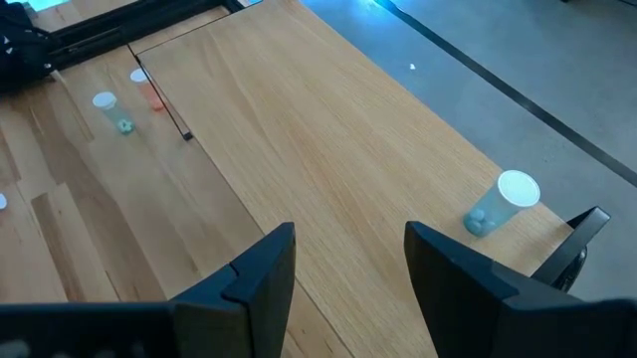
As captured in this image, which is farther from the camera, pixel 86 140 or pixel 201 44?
pixel 86 140

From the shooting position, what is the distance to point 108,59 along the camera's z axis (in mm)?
541

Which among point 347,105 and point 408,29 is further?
point 408,29

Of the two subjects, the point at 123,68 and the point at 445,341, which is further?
the point at 123,68

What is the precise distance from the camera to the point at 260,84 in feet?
1.058

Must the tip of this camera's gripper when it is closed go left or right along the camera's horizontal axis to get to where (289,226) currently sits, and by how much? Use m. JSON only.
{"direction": "left", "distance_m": 0.022}

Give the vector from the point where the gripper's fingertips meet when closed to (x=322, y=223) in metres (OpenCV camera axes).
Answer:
(-0.012, 0.016, 0.145)

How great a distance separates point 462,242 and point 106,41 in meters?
0.632

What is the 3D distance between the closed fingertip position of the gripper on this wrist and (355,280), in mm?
136

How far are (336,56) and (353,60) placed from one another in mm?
19

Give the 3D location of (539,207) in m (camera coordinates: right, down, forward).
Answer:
(0.178, 0.023, 0.265)

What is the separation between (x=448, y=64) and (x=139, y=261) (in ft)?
5.913

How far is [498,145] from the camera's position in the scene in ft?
4.916

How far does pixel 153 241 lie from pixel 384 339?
1.005ft

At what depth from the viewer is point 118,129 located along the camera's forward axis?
1.530 ft

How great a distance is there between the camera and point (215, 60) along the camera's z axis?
1.110 ft

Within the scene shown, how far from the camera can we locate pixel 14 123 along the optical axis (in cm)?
47.0

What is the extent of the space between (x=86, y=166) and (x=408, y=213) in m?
0.438

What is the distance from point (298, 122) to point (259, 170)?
0.060 meters

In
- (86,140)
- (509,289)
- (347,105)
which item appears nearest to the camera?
(509,289)

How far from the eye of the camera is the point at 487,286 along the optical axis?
0.205ft

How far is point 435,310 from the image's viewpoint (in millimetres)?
84

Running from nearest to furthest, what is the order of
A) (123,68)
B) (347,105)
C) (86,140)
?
1. (347,105)
2. (86,140)
3. (123,68)

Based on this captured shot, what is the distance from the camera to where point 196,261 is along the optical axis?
0.379 m

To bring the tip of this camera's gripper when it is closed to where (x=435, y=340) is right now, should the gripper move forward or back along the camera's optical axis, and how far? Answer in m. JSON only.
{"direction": "back", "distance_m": 0.024}

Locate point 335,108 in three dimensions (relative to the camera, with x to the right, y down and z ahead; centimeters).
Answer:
(1.0, -6.8, 30.9)

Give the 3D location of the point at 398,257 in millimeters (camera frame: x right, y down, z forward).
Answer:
(55, 58, 242)
